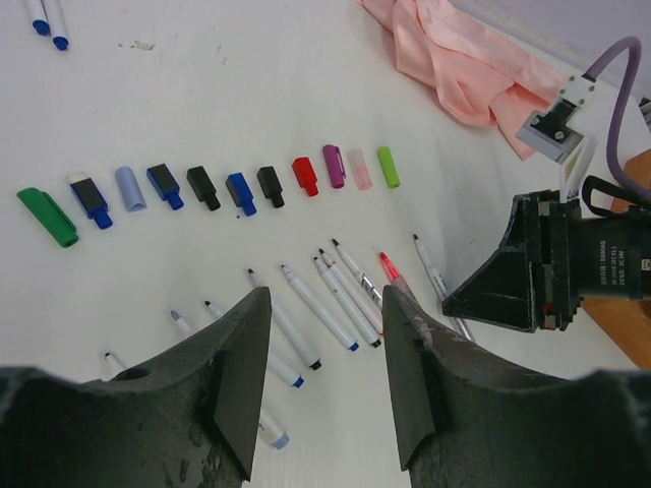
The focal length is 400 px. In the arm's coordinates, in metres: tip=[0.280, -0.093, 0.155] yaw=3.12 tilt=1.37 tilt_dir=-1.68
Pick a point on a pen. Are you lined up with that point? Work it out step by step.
Pen: pixel (344, 338)
Going straight down, the gripper lands at: (238, 360)
Offset right in the picture ≈ 0.076 m
Offset up in the picture ≈ 0.022 m
Picture right, in the arm's axes = (cos(yaw), sin(yaw)) = (cos(3.12), sin(3.12)) = (-1.000, 0.022)
Picture up, in the arm's axes = (-sin(yaw), cos(yaw)) = (-0.022, -1.000)
Move = offset right × picture right + offset up × picture up = 0.076 × (-1.000, 0.022) + 0.022 × (-0.022, -1.000) = (-0.076, -0.020) m
Target = tip + move = (0.280, -0.093) + (-0.076, -0.020) = (0.204, -0.113) m
Distance to move = √((-0.076)² + (-0.020)²) = 0.079 m
Lined up (within 0.02 m)? 0.079 ≥ 0.02, so no
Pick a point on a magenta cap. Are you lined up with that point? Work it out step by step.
Magenta cap: pixel (331, 151)
Going straight down, the gripper lands at: (238, 360)
Offset right in the picture ≈ 0.061 m
Offset up in the picture ≈ 0.185 m
Picture right, in the arm's axes = (cos(yaw), sin(yaw)) = (cos(3.12), sin(3.12)) = (-1.000, 0.022)
Picture up, in the arm's axes = (-sin(yaw), cos(yaw)) = (-0.022, -1.000)
Move = offset right × picture right + offset up × picture up = 0.061 × (-1.000, 0.022) + 0.185 × (-0.022, -1.000) = (-0.065, -0.184) m
Target = tip + move = (0.280, -0.093) + (-0.065, -0.184) = (0.215, -0.277) m
Distance to move = √((-0.065)² + (-0.184)²) = 0.195 m
Lined up (within 0.02 m)? 0.195 ≥ 0.02, so no
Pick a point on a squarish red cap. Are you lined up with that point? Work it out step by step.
Squarish red cap: pixel (303, 170)
Going straight down, the gripper lands at: (238, 360)
Offset right in the picture ≈ 0.036 m
Offset up in the picture ≈ 0.157 m
Picture right, in the arm's axes = (cos(yaw), sin(yaw)) = (cos(3.12), sin(3.12)) = (-1.000, 0.022)
Picture up, in the arm's axes = (-sin(yaw), cos(yaw)) = (-0.022, -1.000)
Move = offset right × picture right + offset up × picture up = 0.036 × (-1.000, 0.022) + 0.157 × (-0.022, -1.000) = (-0.039, -0.156) m
Target = tip + move = (0.280, -0.093) + (-0.039, -0.156) = (0.241, -0.249) m
Distance to move = √((-0.039)² + (-0.156)²) = 0.161 m
Lined up (within 0.02 m)? 0.161 ≥ 0.02, so no
